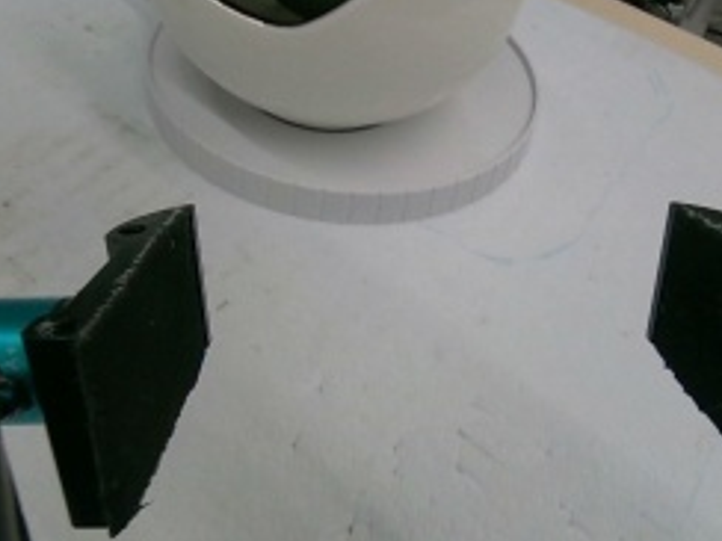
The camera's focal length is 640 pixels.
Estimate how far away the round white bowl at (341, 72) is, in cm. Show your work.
Real size: about 11.1 cm
Edges: (176, 42), (510, 23)
Size in pixels = sqrt((510 - 176)^2 + (42 - 23)^2) = 335 px
Distance = focal length * real size / size in pixels = 640 * 11.1 / 335 = 21.2 cm
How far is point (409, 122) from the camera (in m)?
0.25
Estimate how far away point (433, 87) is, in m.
0.21
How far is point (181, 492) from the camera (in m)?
0.17
